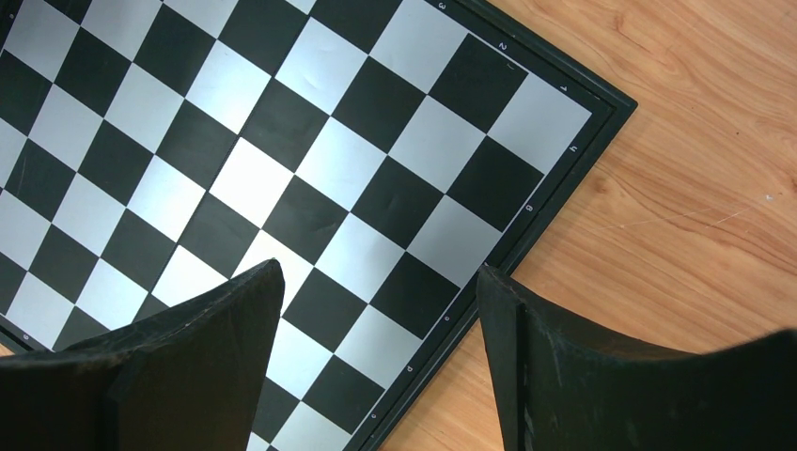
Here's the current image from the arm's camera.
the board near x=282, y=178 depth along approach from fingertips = 3 inches.
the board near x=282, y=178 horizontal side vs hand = Left.
